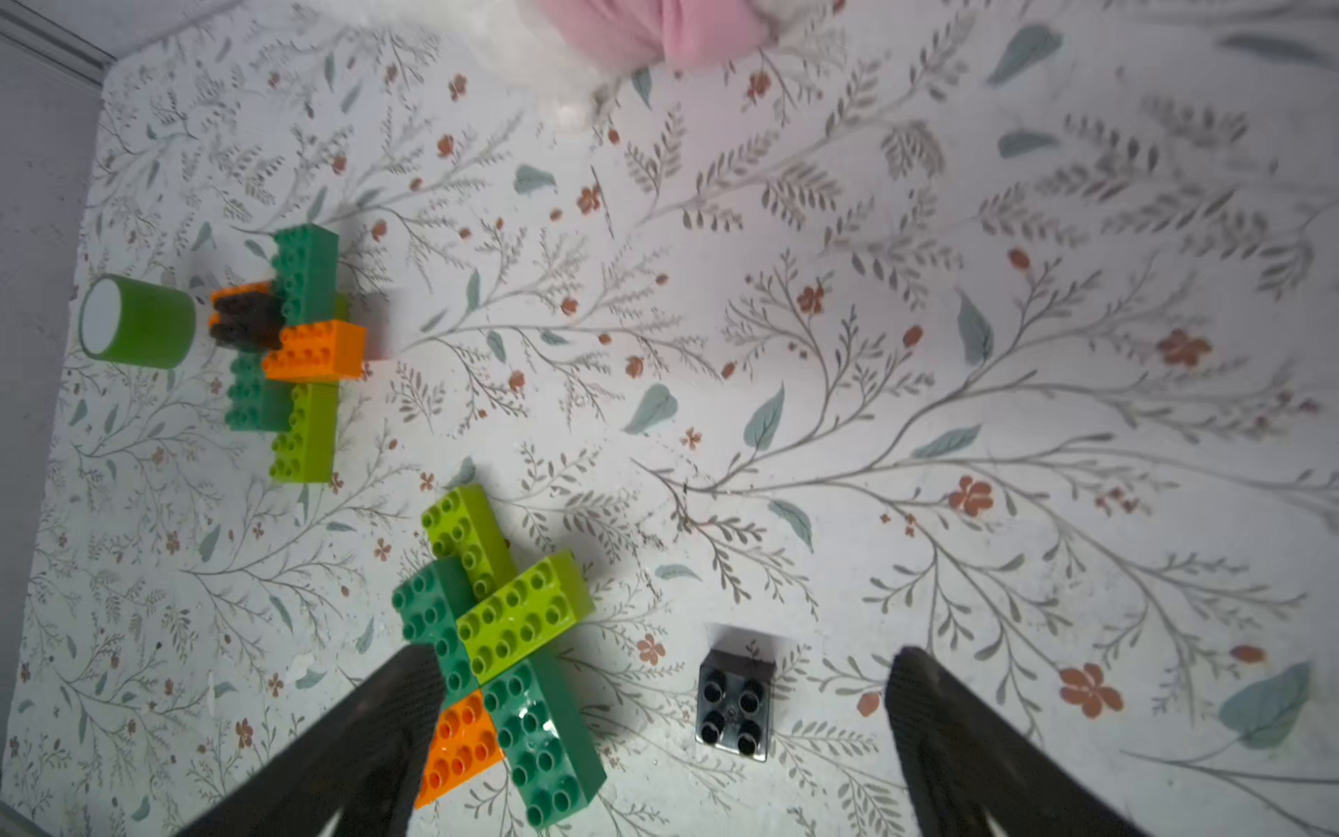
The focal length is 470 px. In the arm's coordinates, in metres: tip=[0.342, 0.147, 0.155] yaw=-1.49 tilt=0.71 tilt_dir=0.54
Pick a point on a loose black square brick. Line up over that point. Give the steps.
Loose black square brick: pixel (733, 706)
Spot straight below the gripper: (771, 569)
Error right in the picture ≈ -0.015 m
Error up in the picture ≈ -0.054 m
Picture right, in the arm's axes = (cos(yaw), sin(yaw)) = (cos(-1.49), sin(-1.49)) = (0.081, -0.997)
Picture up, in the arm's axes = (-sin(yaw), cos(yaw)) = (0.997, 0.081)
Move = error right × picture right + error up × picture up = -0.015 × (0.081, -0.997) + (-0.054) × (0.997, 0.081) = (-0.055, 0.011) m
Target = tip + move = (0.342, 0.147) + (-0.055, 0.011) = (0.287, 0.158) m
Distance to move = √((-0.055)² + 0.011²) = 0.056 m
Lined up before the move (within 0.02 m)? 0.056 ≥ 0.02, so no
